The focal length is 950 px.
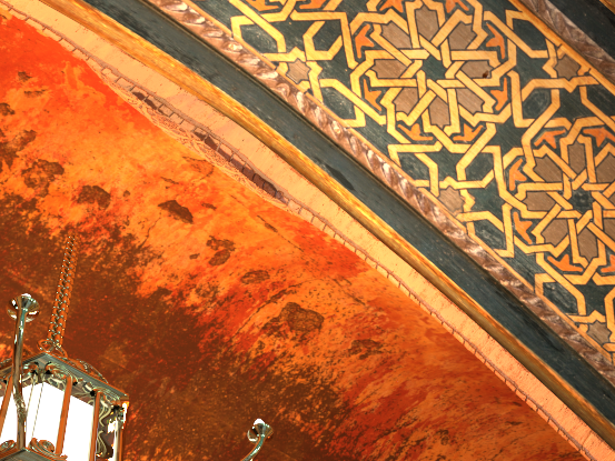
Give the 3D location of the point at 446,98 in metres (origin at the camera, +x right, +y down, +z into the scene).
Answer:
(0.47, -0.45, 3.27)

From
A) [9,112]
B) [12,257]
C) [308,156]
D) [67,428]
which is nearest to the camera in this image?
[67,428]

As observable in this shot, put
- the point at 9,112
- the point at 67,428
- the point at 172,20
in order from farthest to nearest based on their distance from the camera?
the point at 9,112 > the point at 172,20 > the point at 67,428

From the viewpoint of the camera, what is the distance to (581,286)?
3192 millimetres

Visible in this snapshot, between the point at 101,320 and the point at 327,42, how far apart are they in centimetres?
184

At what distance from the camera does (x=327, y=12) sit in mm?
3257

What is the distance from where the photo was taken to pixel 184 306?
14.8 feet

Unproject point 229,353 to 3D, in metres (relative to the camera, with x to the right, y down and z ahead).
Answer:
(-0.35, 0.59, 4.65)

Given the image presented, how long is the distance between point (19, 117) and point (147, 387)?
134 cm

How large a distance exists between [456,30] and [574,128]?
1.72ft

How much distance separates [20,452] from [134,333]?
2227 mm

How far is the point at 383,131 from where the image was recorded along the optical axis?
332cm

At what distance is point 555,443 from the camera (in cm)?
492

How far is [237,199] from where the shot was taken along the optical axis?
4028 mm

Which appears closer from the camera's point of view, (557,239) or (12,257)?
(557,239)

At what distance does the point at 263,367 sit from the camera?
4702 millimetres

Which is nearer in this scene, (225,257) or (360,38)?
(360,38)

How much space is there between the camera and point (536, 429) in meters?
4.86

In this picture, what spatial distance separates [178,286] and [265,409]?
2.60 feet

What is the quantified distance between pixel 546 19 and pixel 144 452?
8.81 ft

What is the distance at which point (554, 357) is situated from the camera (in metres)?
3.22

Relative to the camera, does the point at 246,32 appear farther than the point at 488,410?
No

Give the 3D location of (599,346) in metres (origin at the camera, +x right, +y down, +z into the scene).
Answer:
(1.02, 0.40, 3.16)
